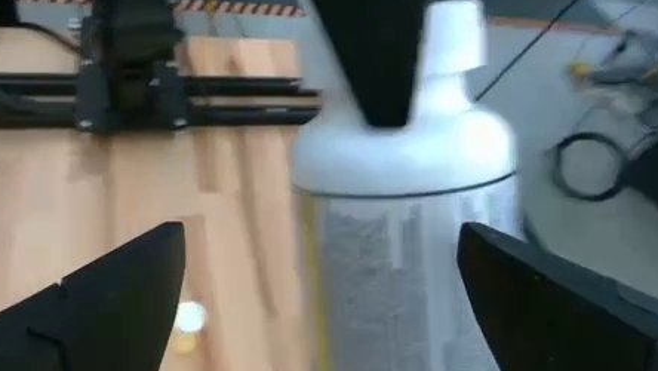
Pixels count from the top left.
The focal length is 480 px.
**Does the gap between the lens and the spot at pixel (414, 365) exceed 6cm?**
yes

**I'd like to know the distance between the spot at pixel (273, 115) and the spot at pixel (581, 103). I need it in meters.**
2.347m

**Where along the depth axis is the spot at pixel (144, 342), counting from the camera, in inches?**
3.2in

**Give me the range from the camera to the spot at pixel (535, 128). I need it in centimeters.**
229.3cm

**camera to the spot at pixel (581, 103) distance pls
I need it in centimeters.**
252.7cm

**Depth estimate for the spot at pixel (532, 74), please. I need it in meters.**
2.591m

